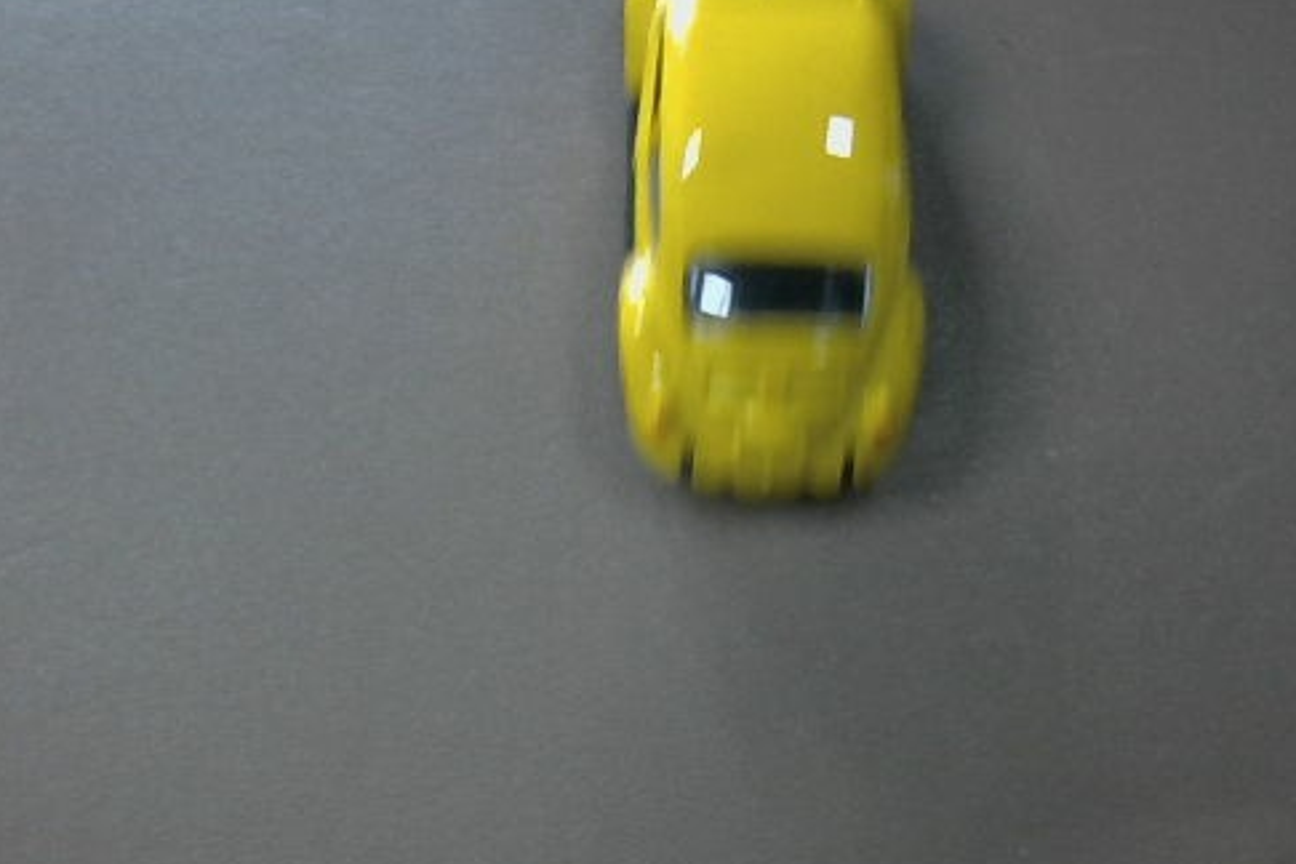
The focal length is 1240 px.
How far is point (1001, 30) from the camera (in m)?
0.228
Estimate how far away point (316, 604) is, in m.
0.187
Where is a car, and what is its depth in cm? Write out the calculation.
Pixel: (772, 292)
Opposite edges: (633, 222), (910, 222)
Size in the image = 910 - 633 = 277 px
True size ≈ 4.1 cm
Distance = focal length × true size / size in the image = 1240 × 4.1 / 277 = 18.4 cm
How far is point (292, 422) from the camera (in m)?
0.196
